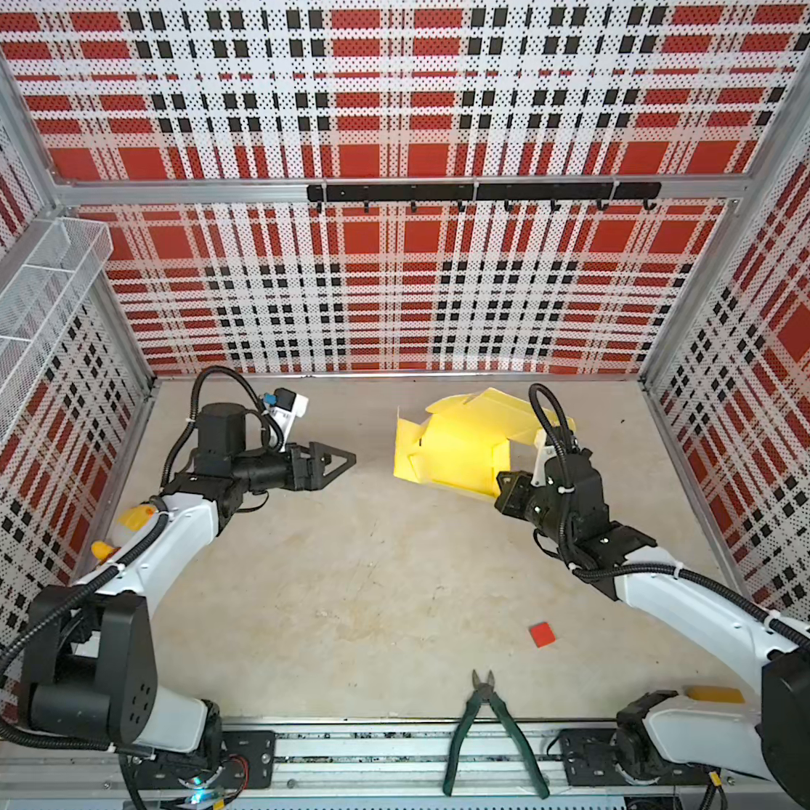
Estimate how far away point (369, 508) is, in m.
1.010
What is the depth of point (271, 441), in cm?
74.3
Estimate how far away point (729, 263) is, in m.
0.998
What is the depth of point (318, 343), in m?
1.230
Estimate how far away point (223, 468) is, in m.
0.686
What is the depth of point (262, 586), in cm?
91.9
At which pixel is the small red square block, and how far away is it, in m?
(542, 633), 0.868 m
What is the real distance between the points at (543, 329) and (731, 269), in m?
0.362
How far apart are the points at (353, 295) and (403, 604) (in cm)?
62.5
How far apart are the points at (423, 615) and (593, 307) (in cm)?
73.9
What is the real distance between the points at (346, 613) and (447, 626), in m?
0.168
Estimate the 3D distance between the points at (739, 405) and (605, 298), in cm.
33.1
